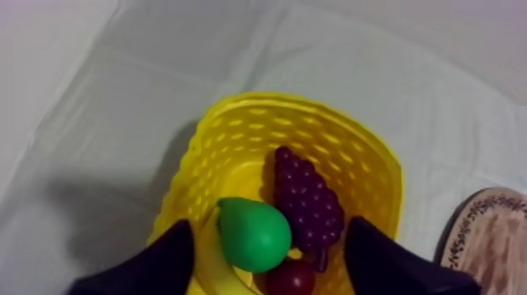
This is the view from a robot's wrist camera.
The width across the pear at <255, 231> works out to 7.0cm.
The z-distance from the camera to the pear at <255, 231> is 26.3cm.
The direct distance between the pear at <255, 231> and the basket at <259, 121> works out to 10.7cm.
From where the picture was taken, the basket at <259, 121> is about 30.1cm away.
